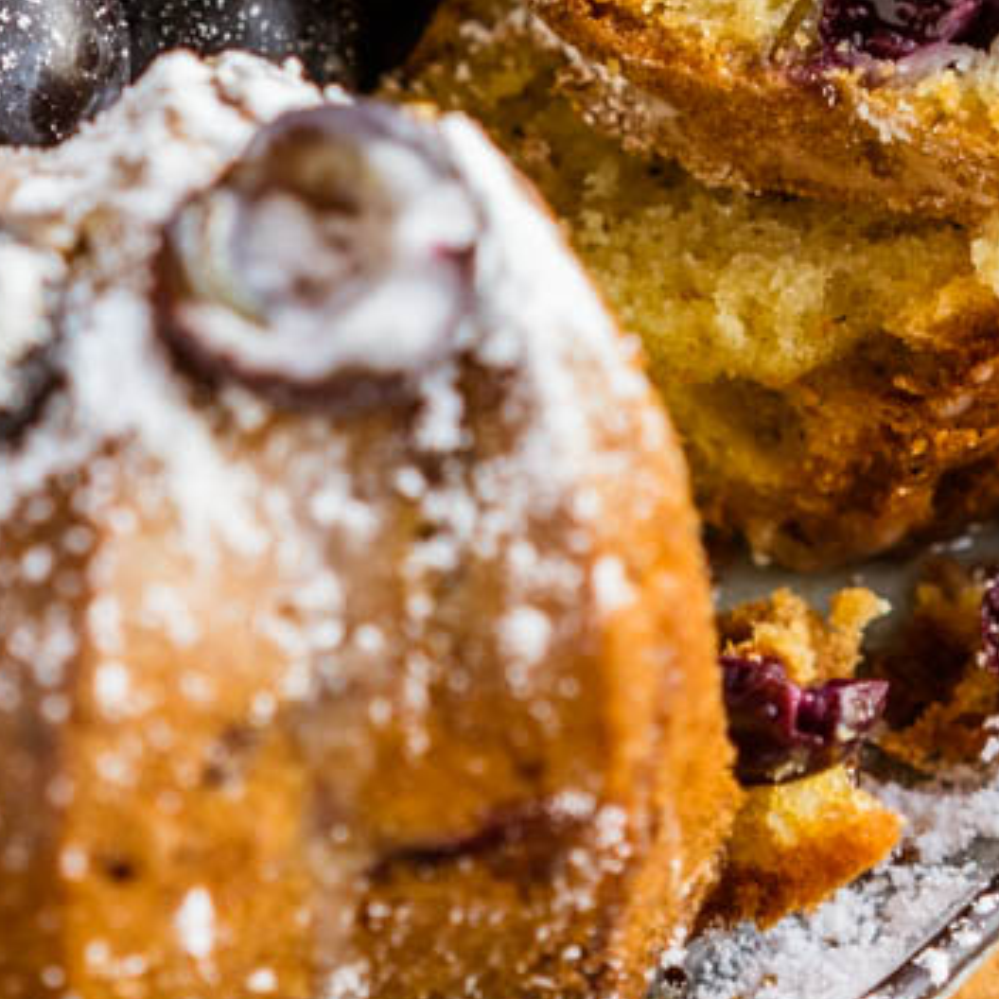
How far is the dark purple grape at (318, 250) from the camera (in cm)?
51.1
